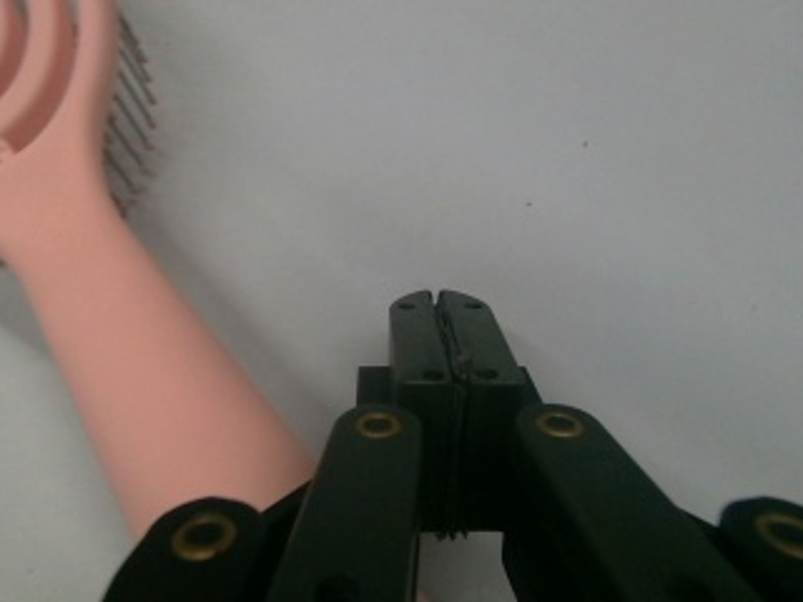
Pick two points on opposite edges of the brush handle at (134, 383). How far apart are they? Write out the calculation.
Actual span ≈ 2.4 cm
Opposite edges: (80, 408), (219, 345)
Span in pixels = √((219 - 80)² + (408 - 345)²) = 153 px
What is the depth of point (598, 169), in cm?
14.2
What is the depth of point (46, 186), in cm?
9.7
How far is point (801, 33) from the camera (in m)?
0.168
